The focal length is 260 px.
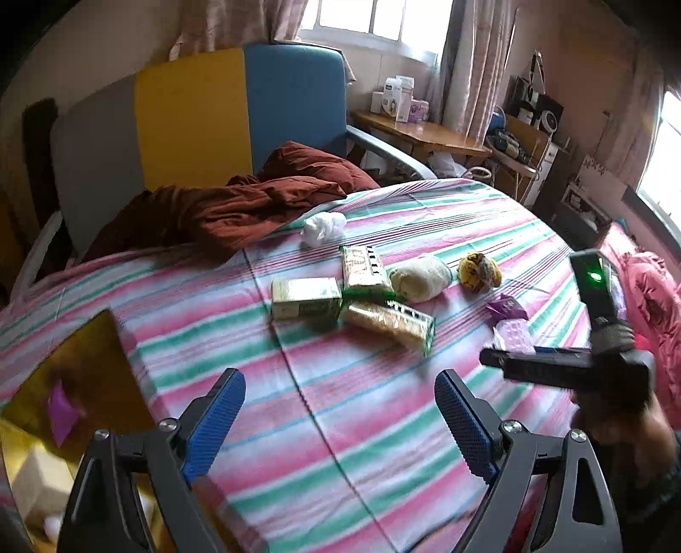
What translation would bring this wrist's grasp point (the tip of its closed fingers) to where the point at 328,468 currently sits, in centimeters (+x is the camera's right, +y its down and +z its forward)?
(-0.8, 10.4, 5.0)

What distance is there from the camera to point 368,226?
1.349 ft

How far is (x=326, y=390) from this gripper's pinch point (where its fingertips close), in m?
0.111

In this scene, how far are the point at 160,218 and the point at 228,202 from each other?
0.377 ft

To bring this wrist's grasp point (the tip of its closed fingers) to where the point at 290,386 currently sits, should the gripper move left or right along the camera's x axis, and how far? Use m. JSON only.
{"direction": "left", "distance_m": 0.045}

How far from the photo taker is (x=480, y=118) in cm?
112.2

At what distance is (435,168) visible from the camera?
38.63 inches

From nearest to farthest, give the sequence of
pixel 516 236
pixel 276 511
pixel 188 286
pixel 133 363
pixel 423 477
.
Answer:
pixel 276 511
pixel 423 477
pixel 133 363
pixel 188 286
pixel 516 236

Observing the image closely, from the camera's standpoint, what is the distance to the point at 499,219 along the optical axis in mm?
512

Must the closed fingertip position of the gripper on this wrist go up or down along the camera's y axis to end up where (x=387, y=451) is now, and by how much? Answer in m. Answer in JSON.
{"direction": "down", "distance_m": 0.097}

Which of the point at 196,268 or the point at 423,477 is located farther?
the point at 196,268

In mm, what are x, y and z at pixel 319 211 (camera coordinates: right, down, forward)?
(-32, -141, 409)

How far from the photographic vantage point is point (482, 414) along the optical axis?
0.076 m

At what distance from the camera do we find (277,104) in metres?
0.682

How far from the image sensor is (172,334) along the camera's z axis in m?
0.245

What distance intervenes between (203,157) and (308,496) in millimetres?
895

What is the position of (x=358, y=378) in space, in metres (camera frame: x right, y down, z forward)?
(0.018, 0.077, 0.241)

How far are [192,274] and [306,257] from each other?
155 mm

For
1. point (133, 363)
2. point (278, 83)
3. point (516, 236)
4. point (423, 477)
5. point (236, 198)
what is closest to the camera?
point (423, 477)

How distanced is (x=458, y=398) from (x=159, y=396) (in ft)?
0.834

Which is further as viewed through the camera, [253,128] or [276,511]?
[253,128]

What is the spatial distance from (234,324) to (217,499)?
179mm

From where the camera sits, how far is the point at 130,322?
0.803 feet

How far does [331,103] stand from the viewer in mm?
761

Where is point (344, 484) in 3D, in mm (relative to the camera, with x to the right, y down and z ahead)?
(5, 151, 172)

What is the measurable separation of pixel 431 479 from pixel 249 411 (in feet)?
0.562

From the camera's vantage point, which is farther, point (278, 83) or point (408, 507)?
point (278, 83)
